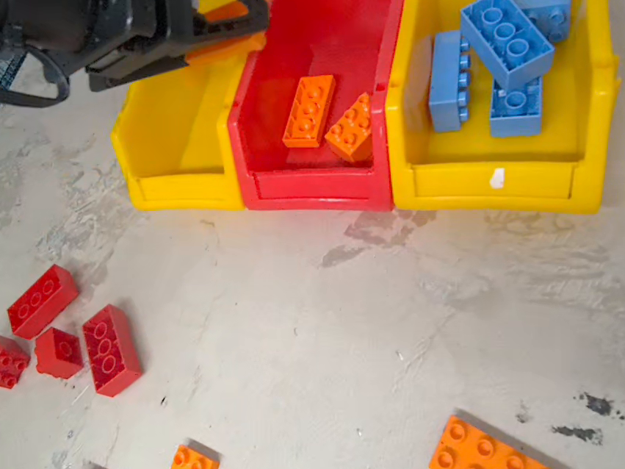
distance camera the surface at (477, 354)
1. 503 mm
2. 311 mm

2

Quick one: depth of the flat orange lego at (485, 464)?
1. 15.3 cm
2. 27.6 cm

2

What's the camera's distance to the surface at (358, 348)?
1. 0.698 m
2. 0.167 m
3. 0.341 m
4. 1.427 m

3

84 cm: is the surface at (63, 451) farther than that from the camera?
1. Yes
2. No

2

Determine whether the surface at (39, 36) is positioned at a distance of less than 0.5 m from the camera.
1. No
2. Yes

2

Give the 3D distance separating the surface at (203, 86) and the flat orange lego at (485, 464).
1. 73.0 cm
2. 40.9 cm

2

